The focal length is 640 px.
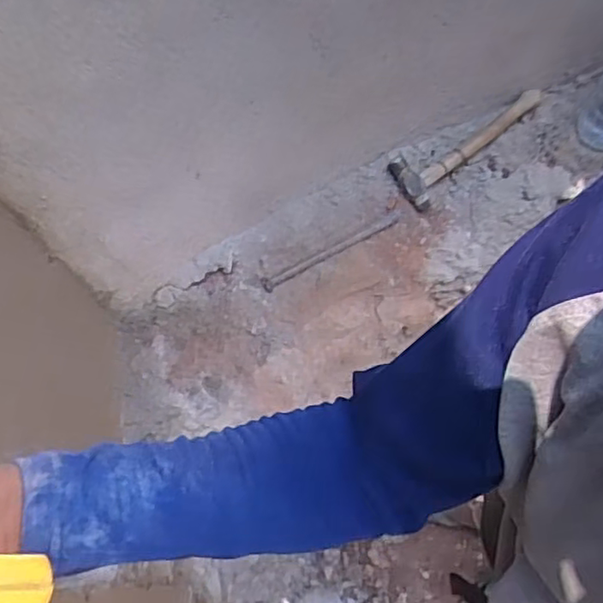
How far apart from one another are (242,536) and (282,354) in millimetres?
677

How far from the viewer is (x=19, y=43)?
0.56m

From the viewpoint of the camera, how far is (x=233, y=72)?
75.6cm

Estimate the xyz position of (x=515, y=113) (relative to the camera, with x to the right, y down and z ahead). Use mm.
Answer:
(357, -314, 1078)

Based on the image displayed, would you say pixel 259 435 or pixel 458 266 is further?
pixel 458 266

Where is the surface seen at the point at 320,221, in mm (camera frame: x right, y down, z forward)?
(31, -130, 1046)

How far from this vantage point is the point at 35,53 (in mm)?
576

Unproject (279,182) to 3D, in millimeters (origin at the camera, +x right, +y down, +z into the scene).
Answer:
(-33, -183, 986)

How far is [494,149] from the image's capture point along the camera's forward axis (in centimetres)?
106.9

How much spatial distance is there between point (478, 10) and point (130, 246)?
578 millimetres

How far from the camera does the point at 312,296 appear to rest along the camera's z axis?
1035 millimetres

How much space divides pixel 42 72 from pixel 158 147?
205 millimetres

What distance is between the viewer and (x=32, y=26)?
1.822 ft

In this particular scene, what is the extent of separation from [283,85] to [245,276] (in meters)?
0.32

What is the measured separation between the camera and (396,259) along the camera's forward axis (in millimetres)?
1056

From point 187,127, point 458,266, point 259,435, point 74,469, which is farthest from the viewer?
point 458,266

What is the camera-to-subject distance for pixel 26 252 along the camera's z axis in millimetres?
762

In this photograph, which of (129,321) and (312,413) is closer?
(312,413)

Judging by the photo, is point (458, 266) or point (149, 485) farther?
point (458, 266)

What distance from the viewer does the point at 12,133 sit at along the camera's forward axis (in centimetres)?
62.5

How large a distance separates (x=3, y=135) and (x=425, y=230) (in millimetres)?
657

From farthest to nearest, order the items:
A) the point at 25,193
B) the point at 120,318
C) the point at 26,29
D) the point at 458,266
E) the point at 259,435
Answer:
the point at 458,266 → the point at 120,318 → the point at 25,193 → the point at 26,29 → the point at 259,435

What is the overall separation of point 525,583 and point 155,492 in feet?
0.96
